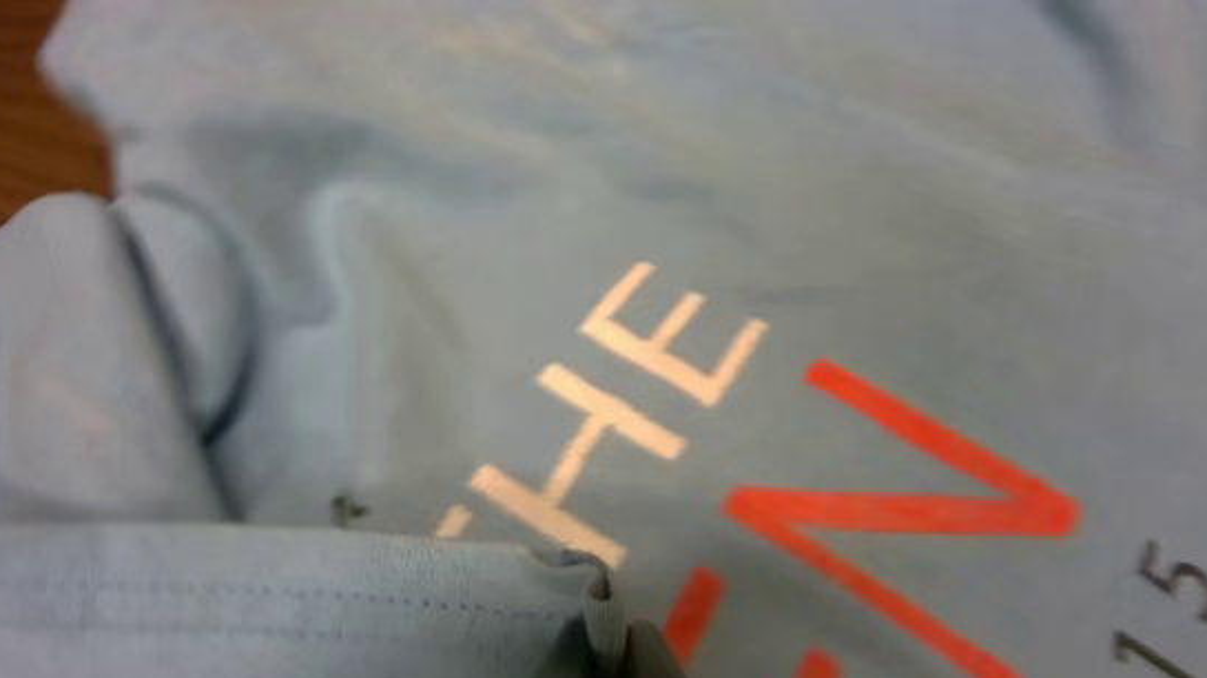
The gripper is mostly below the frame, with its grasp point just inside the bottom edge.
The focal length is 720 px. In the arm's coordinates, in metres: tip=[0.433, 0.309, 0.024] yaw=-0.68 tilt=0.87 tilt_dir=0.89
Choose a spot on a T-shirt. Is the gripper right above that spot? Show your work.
T-shirt: pixel (787, 300)
Spot straight below the gripper: (606, 676)
Error right in the picture ~ 0.038 m
Error up in the picture ~ 0.076 m
Picture right, in the arm's axes = (cos(yaw), sin(yaw)) = (cos(-0.68), sin(-0.68)) = (0.778, -0.629)
Picture up, in the arm's axes = (-sin(yaw), cos(yaw)) = (0.629, 0.778)
Move = error right * picture right + error up * picture up = 0.038 * (0.778, -0.629) + 0.076 * (0.629, 0.778) = (0.077, 0.035) m
New position = tip + move = (0.433, 0.309) + (0.077, 0.035) = (0.510, 0.344) m
Distance to move = sqrt(0.077**2 + 0.035**2) = 0.085 m
Lined up (within 0.02 m)? 0.085 >= 0.02, so no
